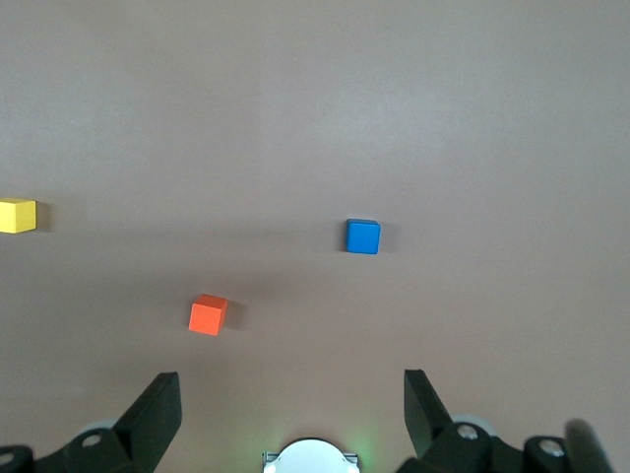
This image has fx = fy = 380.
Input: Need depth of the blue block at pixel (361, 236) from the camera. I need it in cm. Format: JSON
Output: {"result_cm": 61.4}
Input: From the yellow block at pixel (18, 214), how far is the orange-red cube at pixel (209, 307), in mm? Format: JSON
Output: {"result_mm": 345}
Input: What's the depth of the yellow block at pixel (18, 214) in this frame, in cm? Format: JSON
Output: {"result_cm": 61.6}
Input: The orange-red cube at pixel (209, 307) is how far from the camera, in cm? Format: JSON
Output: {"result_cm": 64.1}
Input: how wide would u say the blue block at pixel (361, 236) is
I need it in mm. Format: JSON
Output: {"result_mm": 52}
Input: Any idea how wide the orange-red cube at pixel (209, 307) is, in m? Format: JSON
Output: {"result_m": 0.057}
